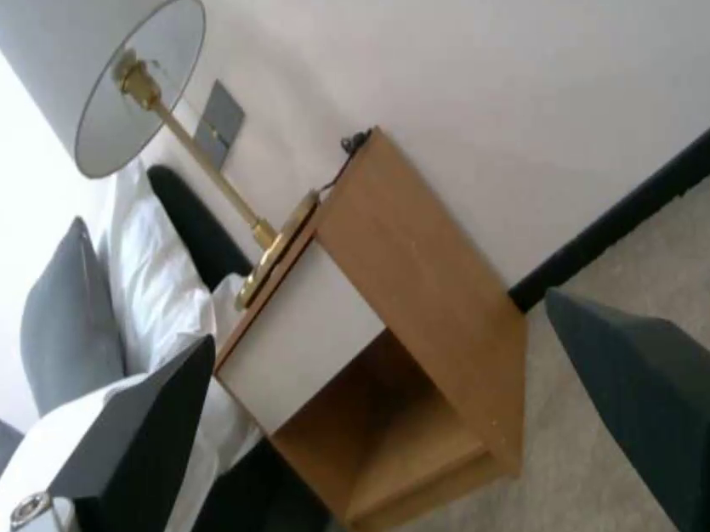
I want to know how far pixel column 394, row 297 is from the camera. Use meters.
0.634 m

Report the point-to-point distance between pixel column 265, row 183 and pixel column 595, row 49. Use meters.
0.695 m

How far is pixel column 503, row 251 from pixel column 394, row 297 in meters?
0.320 m

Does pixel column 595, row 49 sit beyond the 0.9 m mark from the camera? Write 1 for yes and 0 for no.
0

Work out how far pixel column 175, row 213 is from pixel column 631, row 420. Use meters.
1.102 m

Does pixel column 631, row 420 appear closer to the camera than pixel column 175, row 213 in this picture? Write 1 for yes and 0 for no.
1

